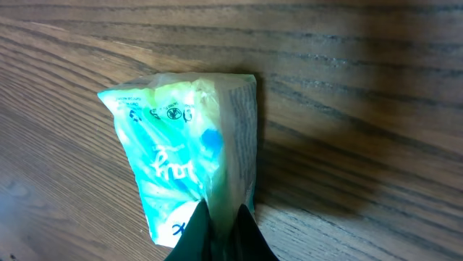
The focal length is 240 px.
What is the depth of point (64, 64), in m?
0.133
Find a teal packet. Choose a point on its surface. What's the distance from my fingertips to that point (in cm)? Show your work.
Where the fingertips would meet: pixel (228, 215), depth ≈ 9.5 cm
Teal packet: pixel (185, 113), depth ≈ 7.3 cm
Ahead = object depth - fingertip depth = 7.3 - 9.5 = -2.2 cm
Right of the fingertips ≈ -1.3 cm
Down from the fingertips ≈ -4.0 cm
Total distance = sqrt(ahead^2 + right^2 + down^2) = sqrt((-2.2)^2 + (-1.3)^2 + (-4.0)^2) = 4.7 cm
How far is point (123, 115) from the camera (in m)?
0.084
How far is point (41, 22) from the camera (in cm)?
12.9
